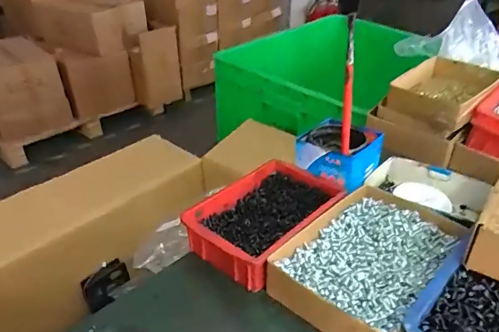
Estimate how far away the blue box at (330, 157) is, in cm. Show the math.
Endpoints: (300, 135), (372, 173)
Actual size ≈ 11.6 cm
Apparent size = √((372 − 300)² + (173 − 135)²) = 81 px
Focal length ≈ 430 px
Distance = focal length × actual size / apparent size = 430 × 11.6 / 81 = 61.6 cm
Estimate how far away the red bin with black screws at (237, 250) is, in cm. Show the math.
Endpoints: (297, 167), (210, 264)
Actual size ≈ 17.5 cm
Apparent size = √((297 − 210)² + (264 − 167)²) = 130 px
Distance = focal length × actual size / apparent size = 430 × 17.5 / 130 = 57.9 cm
